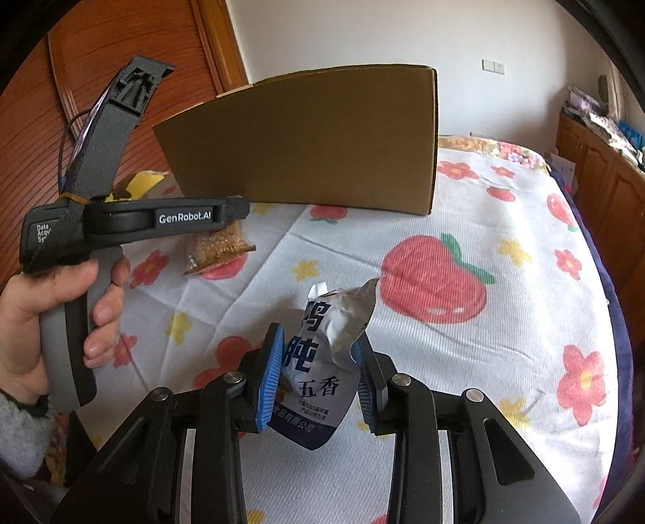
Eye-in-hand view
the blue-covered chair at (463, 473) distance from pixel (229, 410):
No blue-covered chair in view
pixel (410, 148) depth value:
155 millimetres
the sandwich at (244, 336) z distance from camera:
Can't see any sandwich
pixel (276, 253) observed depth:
191 millimetres
